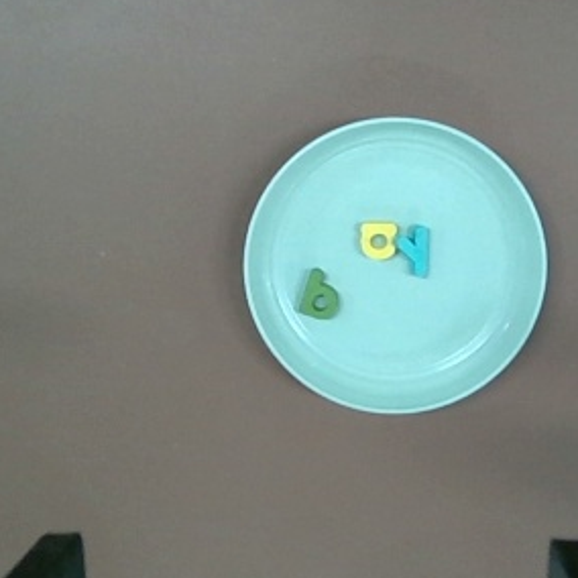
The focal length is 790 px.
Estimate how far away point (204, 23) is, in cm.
51.0
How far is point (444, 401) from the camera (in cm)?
53.4
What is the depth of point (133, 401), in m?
0.563
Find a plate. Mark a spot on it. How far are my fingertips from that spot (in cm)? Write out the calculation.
Where the fingertips would meet: at (323, 556), depth ~ 16.4 cm
Plate: at (408, 318), depth ~ 54.3 cm
Forward = object depth - fingertip depth = 54.3 - 16.4 = 37.9 cm
Right of the fingertips ~ 3.3 cm
Down from the fingertips ~ -2.6 cm
Straight-line distance = sqrt(forward**2 + right**2 + down**2) = sqrt(37.9**2 + 3.3**2 + (-2.6)**2) = 38.1 cm
